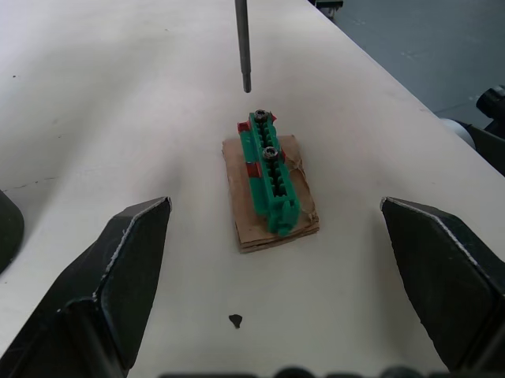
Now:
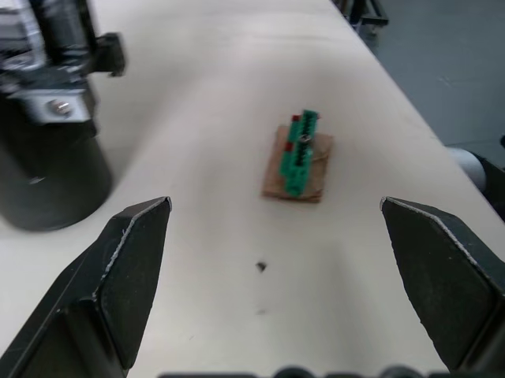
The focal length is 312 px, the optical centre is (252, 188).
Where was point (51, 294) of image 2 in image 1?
on the gripper
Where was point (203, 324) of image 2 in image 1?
out of view
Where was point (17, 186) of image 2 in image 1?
out of view
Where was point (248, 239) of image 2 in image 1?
[212, 286]
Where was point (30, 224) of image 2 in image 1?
out of view
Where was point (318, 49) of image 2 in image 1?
[272, 28]
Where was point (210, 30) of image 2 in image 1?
[145, 25]
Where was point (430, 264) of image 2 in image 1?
on the gripper
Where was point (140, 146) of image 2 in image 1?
[61, 178]
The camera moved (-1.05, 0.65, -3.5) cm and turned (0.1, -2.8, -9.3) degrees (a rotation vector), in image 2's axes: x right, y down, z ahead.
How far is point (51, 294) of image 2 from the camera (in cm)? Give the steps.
In image 1: it moves with the camera, so can't triangulate
Depth by eye ≈ 5.8 cm
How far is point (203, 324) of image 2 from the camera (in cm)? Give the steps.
In image 1: out of view, so can't triangulate
Depth by eye ≈ 10.5 cm
